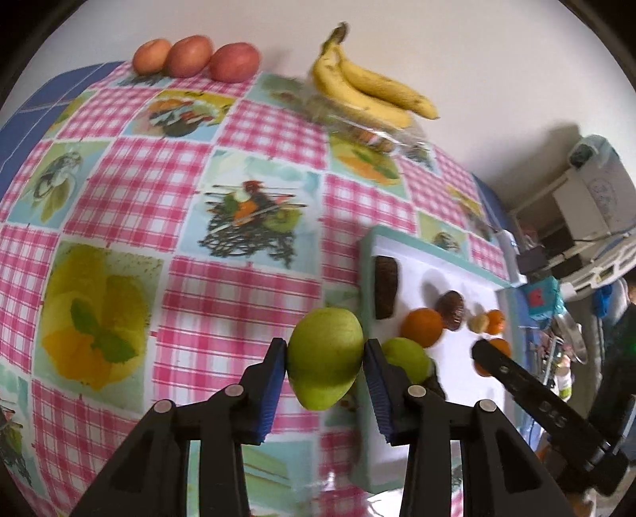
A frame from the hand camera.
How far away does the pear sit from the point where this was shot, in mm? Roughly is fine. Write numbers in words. one hundred five millimetres
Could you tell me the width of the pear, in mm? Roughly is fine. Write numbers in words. thirty-five millimetres
